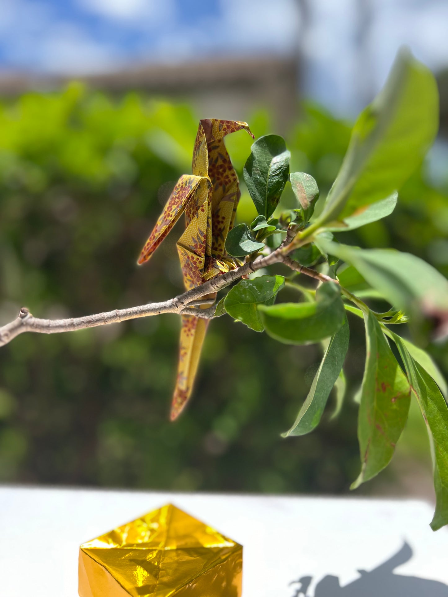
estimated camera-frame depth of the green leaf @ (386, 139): 17.7 centimetres
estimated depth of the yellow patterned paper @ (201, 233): 24.2 centimetres
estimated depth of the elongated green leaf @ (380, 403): 21.3 centimetres
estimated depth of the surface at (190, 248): 24.8 centimetres
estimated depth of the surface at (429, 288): 17.0 centimetres
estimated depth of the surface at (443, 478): 22.7 centimetres
